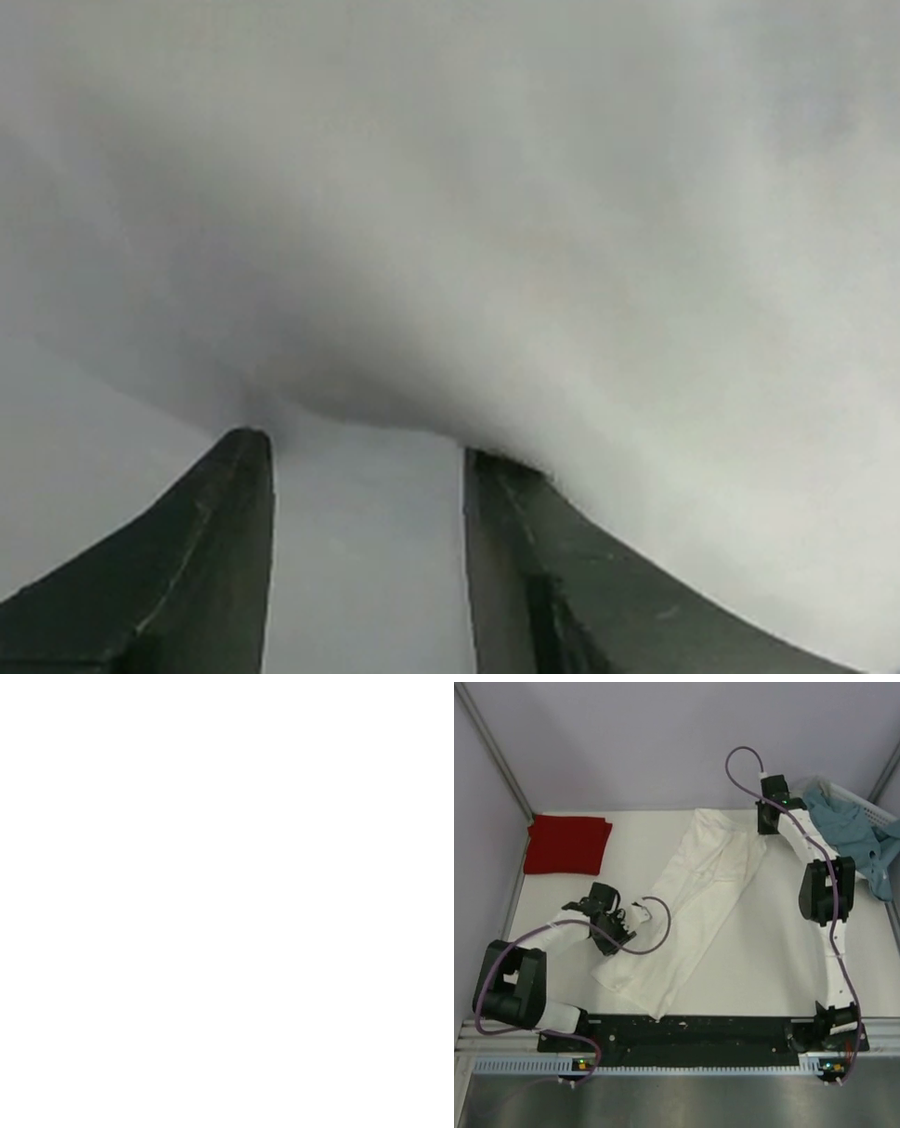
If we only count the gripper's forward direction, how far is the white t-shirt located at x=346, y=12 from the fingertips? Measure in centimeters. Round it. Spell it out. Answer: Two centimetres
